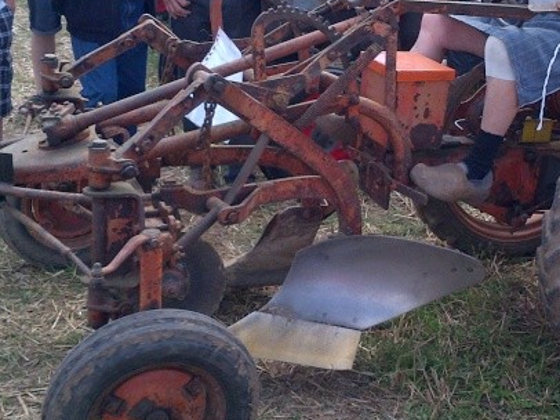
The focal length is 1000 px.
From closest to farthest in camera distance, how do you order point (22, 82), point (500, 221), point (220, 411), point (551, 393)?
point (220, 411) → point (551, 393) → point (500, 221) → point (22, 82)

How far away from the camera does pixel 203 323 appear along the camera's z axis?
2.83 m

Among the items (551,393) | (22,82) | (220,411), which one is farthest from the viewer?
(22,82)

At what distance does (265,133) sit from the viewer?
3.19 metres

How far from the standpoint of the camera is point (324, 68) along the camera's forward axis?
322cm

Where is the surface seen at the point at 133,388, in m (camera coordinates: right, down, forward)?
(-0.40, 0.49, 2.80)

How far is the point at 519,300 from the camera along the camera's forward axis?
159 inches

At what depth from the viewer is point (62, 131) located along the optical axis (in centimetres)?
335

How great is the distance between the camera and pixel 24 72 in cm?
683

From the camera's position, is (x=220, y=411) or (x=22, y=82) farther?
(x=22, y=82)

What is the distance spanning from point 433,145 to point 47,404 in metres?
1.64

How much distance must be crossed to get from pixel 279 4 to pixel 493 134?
89 cm

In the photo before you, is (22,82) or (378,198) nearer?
(378,198)

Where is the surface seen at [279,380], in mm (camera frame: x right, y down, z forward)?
(0, 576, 3442)

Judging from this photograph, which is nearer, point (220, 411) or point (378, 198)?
point (220, 411)

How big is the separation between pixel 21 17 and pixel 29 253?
4650 mm

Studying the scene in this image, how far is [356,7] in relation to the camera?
3368mm

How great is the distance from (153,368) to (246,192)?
0.78 m

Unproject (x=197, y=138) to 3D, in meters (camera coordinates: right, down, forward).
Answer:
(-0.27, -0.23, 3.28)

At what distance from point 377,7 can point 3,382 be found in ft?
5.81

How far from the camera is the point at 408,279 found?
3.43 metres

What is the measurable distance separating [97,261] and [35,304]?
102 centimetres

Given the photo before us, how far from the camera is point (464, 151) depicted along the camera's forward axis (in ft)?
12.0
